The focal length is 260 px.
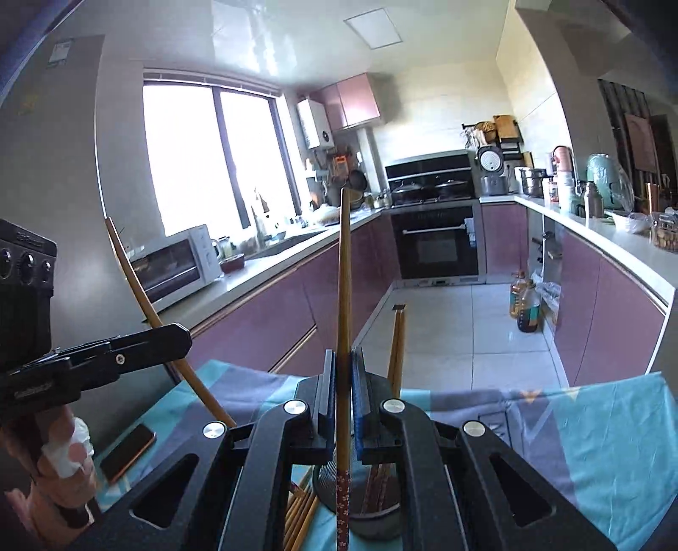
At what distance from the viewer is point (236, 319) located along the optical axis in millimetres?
822

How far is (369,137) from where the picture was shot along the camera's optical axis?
238.3 cm

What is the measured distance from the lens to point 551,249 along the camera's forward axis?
1145 mm

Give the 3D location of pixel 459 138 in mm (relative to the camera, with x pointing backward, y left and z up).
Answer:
(-2052, -1186, 1532)

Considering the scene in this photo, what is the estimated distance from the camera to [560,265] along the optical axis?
1.087 metres

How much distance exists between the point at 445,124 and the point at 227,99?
202.1 cm

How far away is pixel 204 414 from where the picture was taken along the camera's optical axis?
0.366 metres

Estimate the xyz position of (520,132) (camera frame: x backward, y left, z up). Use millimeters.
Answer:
(-1704, -1745, 1566)

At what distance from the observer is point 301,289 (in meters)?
1.169

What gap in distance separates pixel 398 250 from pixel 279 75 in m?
1.960

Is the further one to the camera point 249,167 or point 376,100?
point 376,100

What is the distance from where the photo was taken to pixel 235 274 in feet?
3.334

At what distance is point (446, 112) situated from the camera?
6.480 ft

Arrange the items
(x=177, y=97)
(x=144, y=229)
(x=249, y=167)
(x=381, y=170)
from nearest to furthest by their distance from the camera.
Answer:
(x=144, y=229)
(x=177, y=97)
(x=249, y=167)
(x=381, y=170)

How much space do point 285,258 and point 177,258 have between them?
1.491 feet

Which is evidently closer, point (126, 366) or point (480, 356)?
point (126, 366)

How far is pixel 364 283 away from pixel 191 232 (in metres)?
1.280
